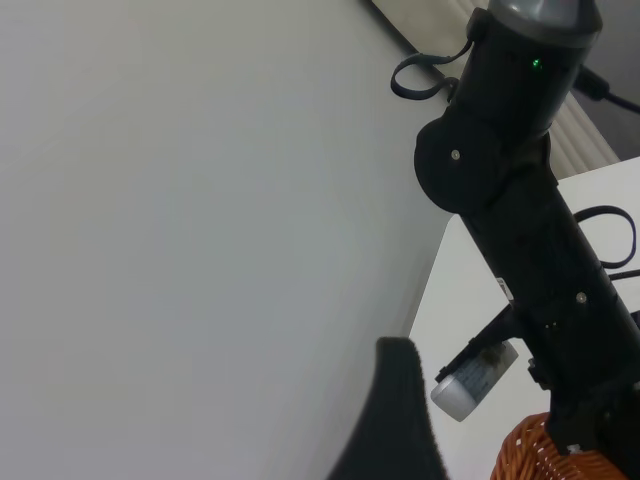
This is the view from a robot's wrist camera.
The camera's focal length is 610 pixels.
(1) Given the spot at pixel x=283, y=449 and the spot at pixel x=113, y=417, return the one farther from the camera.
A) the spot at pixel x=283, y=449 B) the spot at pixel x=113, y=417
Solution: A
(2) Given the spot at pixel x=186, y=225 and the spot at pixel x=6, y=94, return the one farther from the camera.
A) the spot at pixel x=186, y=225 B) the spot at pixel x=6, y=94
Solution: A
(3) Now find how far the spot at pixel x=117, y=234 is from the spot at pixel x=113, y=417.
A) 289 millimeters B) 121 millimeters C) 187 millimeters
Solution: C
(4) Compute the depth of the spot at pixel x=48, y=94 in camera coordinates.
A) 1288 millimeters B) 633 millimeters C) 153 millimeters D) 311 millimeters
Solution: B
